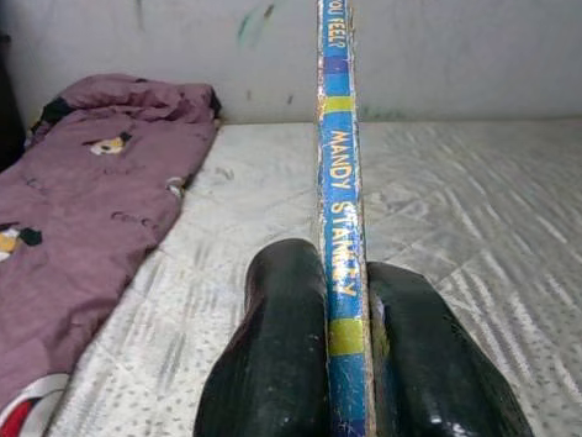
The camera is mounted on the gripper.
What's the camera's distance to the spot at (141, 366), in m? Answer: 0.628m
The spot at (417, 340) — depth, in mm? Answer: 67mm
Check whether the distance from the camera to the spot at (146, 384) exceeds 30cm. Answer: yes
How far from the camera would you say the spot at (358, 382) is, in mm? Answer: 74mm
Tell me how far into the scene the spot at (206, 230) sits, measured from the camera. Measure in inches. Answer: 36.8in
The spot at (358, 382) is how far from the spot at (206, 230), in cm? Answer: 87.5cm
